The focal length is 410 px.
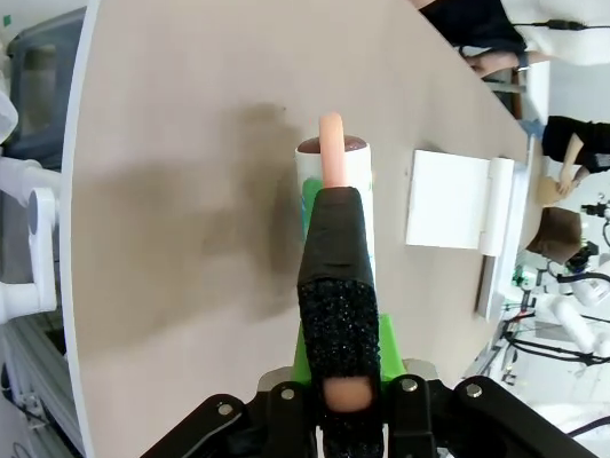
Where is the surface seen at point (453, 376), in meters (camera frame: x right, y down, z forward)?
(0.299, 0.300, 0.765)

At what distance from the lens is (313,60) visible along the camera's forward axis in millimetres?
264

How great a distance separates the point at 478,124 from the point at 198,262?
0.548 metres

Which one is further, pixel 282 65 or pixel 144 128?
pixel 282 65

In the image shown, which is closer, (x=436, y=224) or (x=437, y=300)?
(x=436, y=224)

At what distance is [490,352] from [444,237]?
6.957ft

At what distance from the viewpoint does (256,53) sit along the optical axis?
0.224m

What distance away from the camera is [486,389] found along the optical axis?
0.312ft

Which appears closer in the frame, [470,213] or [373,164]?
[373,164]

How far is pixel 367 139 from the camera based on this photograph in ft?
1.102

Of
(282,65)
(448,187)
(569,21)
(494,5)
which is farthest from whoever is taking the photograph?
(494,5)

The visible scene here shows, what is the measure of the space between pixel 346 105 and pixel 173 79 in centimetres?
15.4

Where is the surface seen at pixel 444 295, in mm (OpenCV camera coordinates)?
(210, 101, 593)

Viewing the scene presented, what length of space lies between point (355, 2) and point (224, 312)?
9.74 inches

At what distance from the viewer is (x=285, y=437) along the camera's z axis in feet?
0.293

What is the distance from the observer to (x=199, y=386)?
0.746ft

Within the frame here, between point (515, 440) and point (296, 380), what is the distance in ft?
0.201

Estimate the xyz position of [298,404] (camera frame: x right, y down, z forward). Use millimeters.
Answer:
(-2, 46, 101)

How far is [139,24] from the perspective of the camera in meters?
0.163

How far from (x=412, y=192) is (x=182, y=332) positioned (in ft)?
0.964

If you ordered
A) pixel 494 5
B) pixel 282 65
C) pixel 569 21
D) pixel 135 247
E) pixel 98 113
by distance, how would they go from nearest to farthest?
pixel 98 113 → pixel 135 247 → pixel 282 65 → pixel 569 21 → pixel 494 5

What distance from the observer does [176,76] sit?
185 millimetres

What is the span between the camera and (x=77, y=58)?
145 millimetres
